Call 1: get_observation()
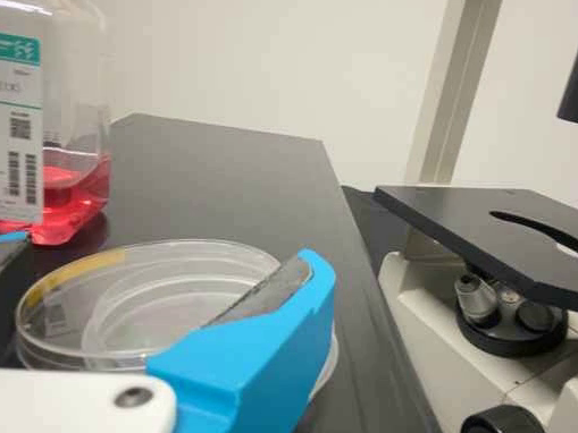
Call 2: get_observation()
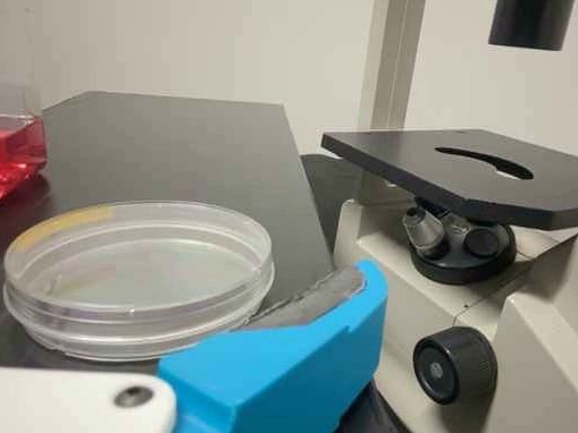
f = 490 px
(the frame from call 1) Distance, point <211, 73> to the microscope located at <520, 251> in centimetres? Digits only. 85.3
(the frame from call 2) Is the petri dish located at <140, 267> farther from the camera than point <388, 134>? No.
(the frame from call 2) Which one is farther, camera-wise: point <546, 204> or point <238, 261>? point <546, 204>
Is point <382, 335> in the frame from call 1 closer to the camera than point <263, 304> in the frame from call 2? No.
